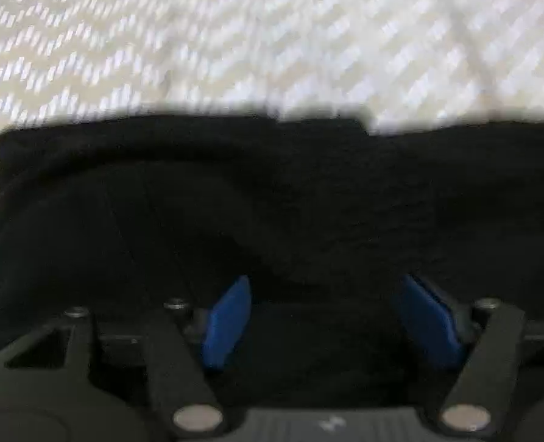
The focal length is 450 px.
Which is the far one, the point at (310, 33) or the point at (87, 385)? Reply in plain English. Between the point at (310, 33) and the point at (87, 385), the one lying at greater depth is the point at (310, 33).
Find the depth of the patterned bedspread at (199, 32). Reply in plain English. The depth of the patterned bedspread at (199, 32) is 295 mm.
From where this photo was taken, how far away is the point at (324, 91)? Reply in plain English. The range from the camera to the point at (324, 91) is 280 mm.
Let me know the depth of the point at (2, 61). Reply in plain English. The point at (2, 61) has a depth from the camera of 261 mm.
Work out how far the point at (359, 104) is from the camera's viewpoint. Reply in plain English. The point at (359, 104) is at a depth of 276 mm.
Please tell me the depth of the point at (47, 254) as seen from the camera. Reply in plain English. The point at (47, 254) sits 163 mm from the camera.
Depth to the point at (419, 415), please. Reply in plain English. The scene depth at the point at (419, 415) is 62 mm.
